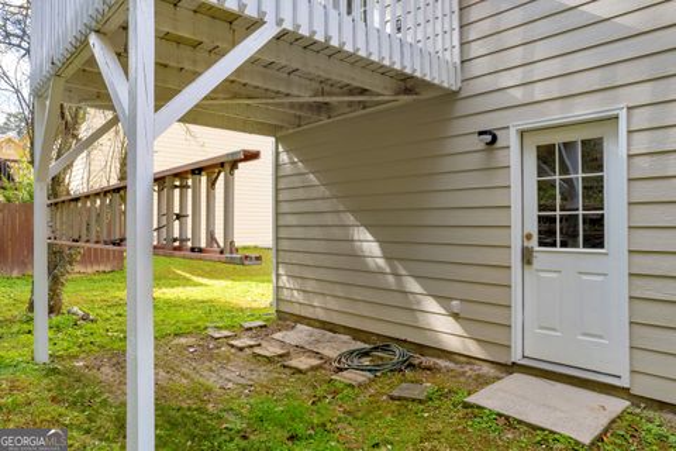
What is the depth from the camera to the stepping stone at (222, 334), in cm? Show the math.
Opposite edges: (206, 331), (235, 335)
True size across the line of sight ~ 34.5 cm
Apparent size = sqrt((235 - 206)**2 + (335 - 331)**2) = 29 px
Focal length ~ 460 px
Depth = focal length * true size / apparent size = 460 * 34.5 / 29 = 547.2 cm
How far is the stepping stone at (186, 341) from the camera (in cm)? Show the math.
Opposite edges: (171, 342), (198, 342)
True size across the line of sight ~ 30.1 cm
Apparent size = 198 - 171 = 27 px
Depth = focal length * true size / apparent size = 460 * 30.1 / 27 = 512.8 cm
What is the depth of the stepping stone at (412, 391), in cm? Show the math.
Opposite edges: (390, 391), (428, 394)
True size across the line of sight ~ 29.3 cm
Apparent size = sqrt((428 - 390)**2 + (394 - 391)**2) = 38 px
Depth = focal length * true size / apparent size = 460 * 29.3 / 38 = 354.7 cm
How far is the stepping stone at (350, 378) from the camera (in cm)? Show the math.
Opposite edges: (332, 374), (369, 382)
True size across the line of sight ~ 31.6 cm
Apparent size = sqrt((369 - 332)**2 + (382 - 374)**2) = 38 px
Depth = focal length * true size / apparent size = 460 * 31.6 / 38 = 382.5 cm
